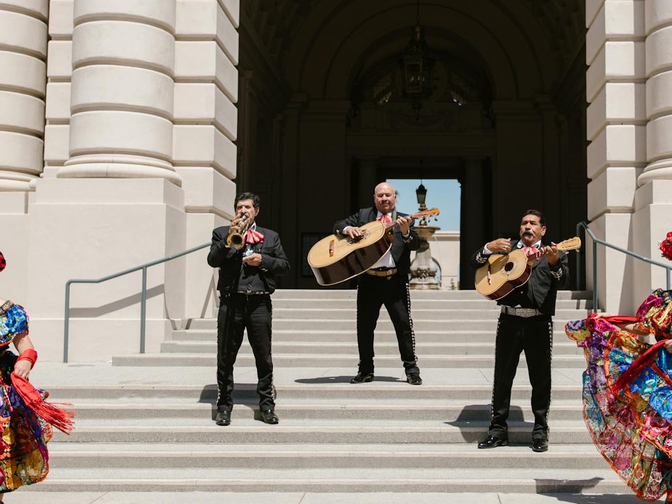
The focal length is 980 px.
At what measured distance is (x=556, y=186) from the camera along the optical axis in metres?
28.1

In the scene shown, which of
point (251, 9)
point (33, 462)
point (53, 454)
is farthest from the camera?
point (251, 9)

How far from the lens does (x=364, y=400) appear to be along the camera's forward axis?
8.70m

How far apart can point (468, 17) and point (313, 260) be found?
828 inches

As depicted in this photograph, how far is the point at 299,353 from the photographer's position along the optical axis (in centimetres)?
1134

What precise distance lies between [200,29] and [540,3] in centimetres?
1577

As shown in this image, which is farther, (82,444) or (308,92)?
(308,92)

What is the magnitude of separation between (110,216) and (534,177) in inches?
730

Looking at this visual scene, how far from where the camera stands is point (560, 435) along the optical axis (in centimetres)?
789

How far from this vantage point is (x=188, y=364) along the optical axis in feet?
36.0

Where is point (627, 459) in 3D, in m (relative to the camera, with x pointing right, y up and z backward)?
(1.87, -1.33, -6.30)

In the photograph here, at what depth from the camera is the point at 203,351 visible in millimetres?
11503

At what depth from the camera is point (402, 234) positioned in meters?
9.19

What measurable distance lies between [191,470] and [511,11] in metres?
23.4

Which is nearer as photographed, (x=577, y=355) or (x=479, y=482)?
(x=479, y=482)

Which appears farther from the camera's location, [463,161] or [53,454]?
[463,161]

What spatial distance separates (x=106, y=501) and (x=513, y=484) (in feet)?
9.34

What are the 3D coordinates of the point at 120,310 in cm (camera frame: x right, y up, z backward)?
(-259, -70, -1196)

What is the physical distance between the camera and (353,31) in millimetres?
28608

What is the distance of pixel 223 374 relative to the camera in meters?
8.20

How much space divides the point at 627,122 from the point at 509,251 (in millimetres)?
5834

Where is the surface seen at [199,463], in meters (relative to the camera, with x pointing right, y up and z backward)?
(-1.03, -1.60, -7.57)

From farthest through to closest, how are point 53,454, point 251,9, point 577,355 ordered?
point 251,9 > point 577,355 > point 53,454
